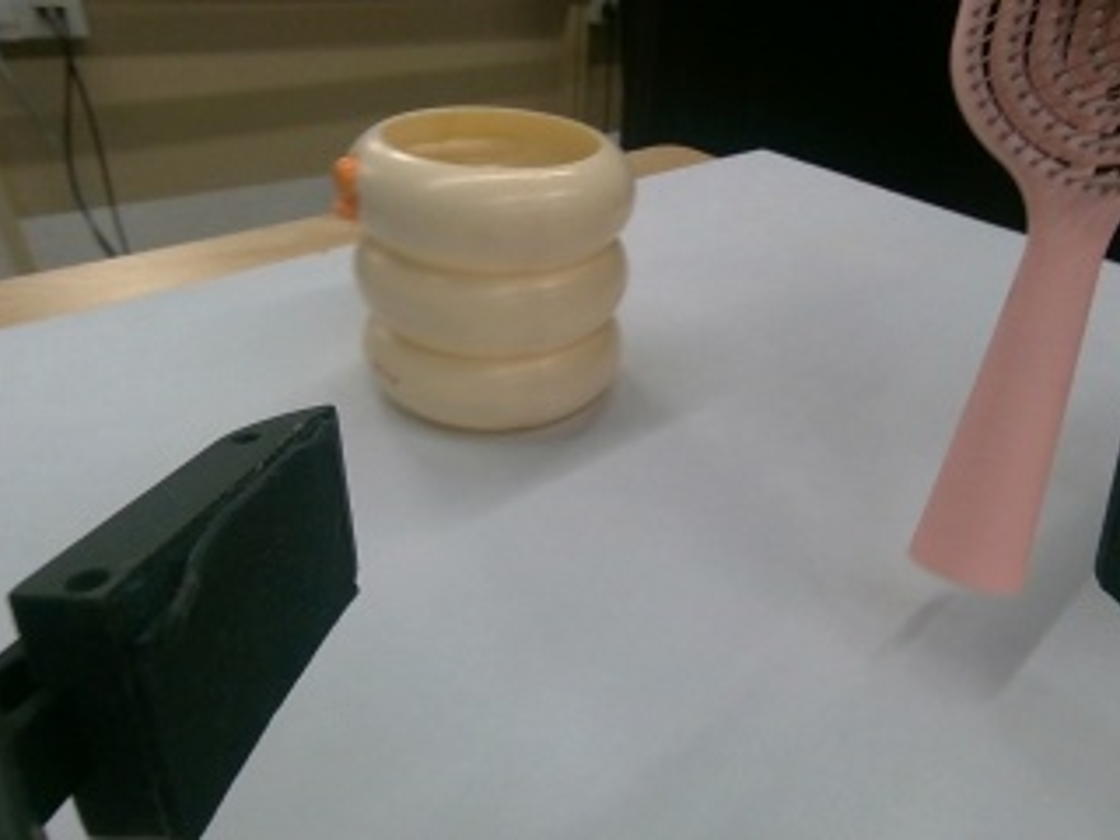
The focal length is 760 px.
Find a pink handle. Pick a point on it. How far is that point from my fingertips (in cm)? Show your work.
Where the fingertips would meet: pixel (712, 434), depth ≈ 11.2 cm
Pink handle: pixel (981, 516), depth ≈ 20.5 cm
Forward = object depth - fingertip depth = 20.5 - 11.2 = 9.3 cm
Right of the fingertips ≈ 8.1 cm
Down from the fingertips ≈ 2.4 cm
Total distance = √(forward² + right² + down²) = √(9.3² + 8.1² + 2.4²) = 12.6 cm
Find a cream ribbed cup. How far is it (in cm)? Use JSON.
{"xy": [491, 183], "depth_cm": 24.0}
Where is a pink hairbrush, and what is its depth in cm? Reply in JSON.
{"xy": [1111, 89], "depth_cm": 17.9}
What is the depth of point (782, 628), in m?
0.229
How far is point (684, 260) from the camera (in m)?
0.450
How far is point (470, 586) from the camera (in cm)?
23.1
